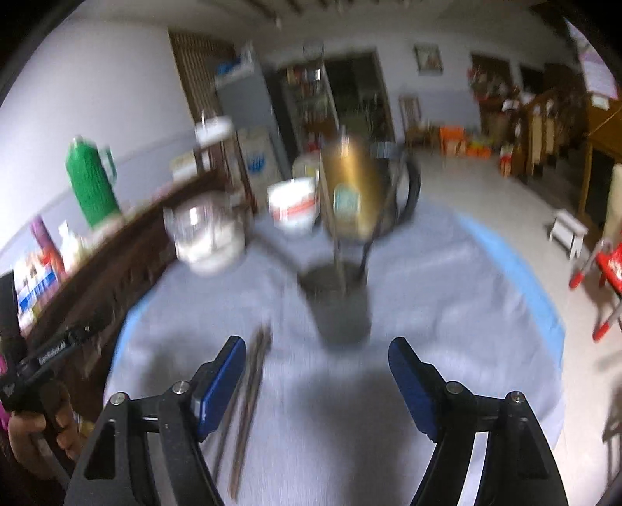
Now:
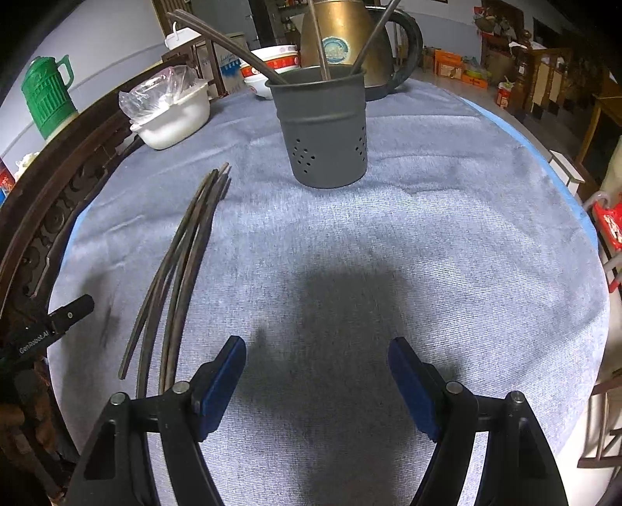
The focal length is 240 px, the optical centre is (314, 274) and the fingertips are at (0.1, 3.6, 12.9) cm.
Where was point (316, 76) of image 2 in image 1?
[331, 271]
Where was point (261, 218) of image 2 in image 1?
[298, 374]
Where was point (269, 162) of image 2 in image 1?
[300, 317]
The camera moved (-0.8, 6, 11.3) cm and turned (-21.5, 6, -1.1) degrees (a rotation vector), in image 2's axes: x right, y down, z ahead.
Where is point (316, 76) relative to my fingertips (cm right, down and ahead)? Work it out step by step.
In image 1: (331, 271)
Lens distortion: too large to triangulate
Depth ~ 16.5 cm
Right of the camera ~ 0.1 cm
Down from the camera ~ -18.3 cm
Offset = (right, down, depth) - fingertips = (0.1, -18.3, 16.5) - (0.1, 3.6, 12.9) = (0.0, -21.9, 3.6) cm
Between the fingers? no
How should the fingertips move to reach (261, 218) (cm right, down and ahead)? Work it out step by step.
In image 1: (298, 374)
Lens distortion: too large to triangulate
Depth ~ 19.8 cm
Right of the camera ~ -4.6 cm
Down from the camera ~ -4.8 cm
Offset = (right, down, depth) - fingertips = (-4.6, -4.8, 19.8) - (0.1, 3.6, 12.9) = (-4.7, -8.4, 6.9) cm
Between the fingers? no
